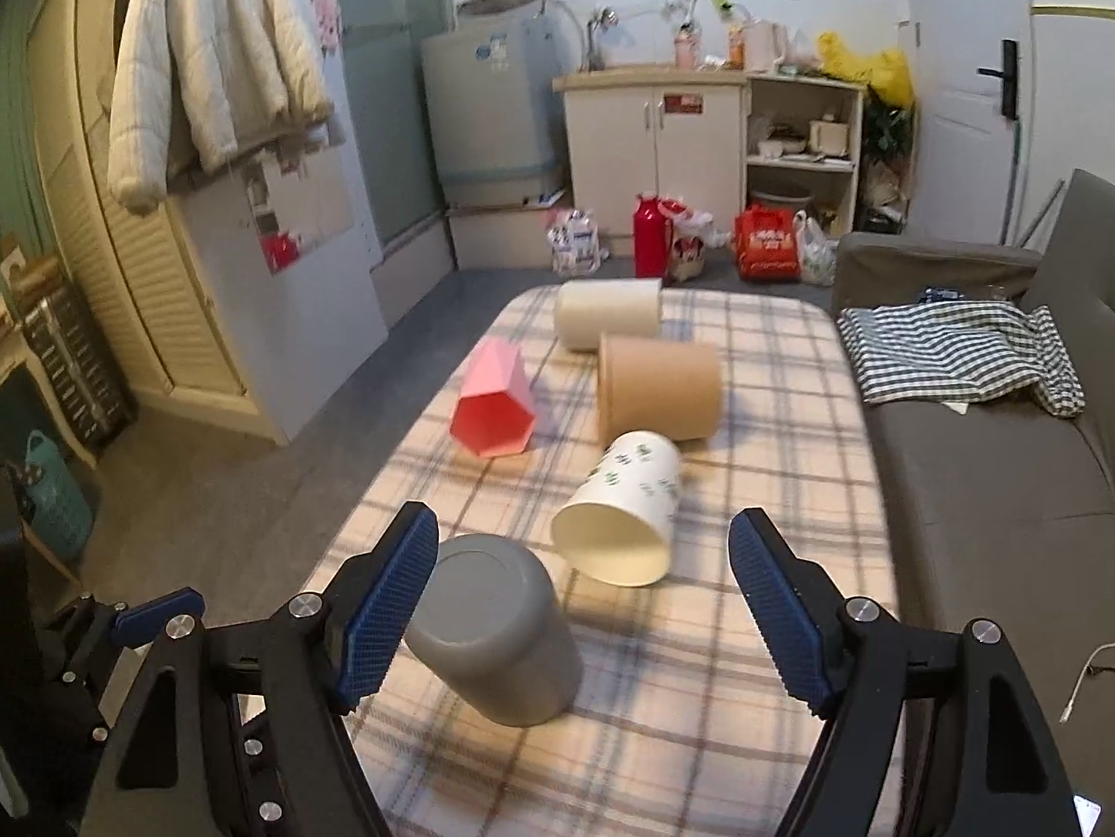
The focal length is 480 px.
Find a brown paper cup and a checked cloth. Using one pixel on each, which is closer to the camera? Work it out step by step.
Brown paper cup: at (664, 386), depth ≈ 33.2 cm
Checked cloth: at (960, 352), depth ≈ 68.8 cm
Depths: 33.2 < 68.8
Closer: brown paper cup
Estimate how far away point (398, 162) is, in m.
1.659
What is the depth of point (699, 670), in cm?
22.7
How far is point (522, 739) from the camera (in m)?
0.201
